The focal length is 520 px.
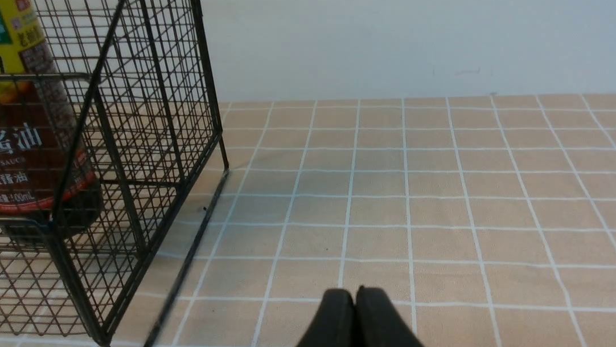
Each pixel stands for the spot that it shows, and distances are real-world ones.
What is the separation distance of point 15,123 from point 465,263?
0.309m

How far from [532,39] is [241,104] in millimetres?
340

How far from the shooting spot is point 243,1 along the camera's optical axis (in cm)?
57.1

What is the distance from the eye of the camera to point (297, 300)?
0.352 metres

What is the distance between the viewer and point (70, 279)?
267 millimetres

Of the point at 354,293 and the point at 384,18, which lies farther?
the point at 384,18

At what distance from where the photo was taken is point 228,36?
0.595 metres

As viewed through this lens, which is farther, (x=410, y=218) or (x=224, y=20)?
(x=224, y=20)

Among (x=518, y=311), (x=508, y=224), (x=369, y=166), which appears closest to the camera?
(x=518, y=311)

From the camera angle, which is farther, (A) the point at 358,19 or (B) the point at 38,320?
(A) the point at 358,19

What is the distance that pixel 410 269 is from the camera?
1.211 feet

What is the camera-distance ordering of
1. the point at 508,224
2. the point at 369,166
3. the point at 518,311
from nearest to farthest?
the point at 518,311 < the point at 508,224 < the point at 369,166

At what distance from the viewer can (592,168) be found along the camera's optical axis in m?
0.462

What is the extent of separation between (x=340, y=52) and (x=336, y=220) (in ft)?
0.799

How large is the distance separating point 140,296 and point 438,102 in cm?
39.6

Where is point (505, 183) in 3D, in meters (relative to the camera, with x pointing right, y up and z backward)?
(0.176, -0.009, -0.452)

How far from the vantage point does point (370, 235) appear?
15.97 inches

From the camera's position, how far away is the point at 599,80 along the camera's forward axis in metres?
0.581

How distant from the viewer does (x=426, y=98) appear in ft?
2.012

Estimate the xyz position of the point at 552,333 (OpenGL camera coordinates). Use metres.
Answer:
(0.152, -0.099, -0.311)

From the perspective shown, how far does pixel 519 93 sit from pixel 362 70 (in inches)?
7.34

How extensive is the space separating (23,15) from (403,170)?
320 mm

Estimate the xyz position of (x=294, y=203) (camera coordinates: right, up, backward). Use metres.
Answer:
(-0.012, -0.026, -0.453)
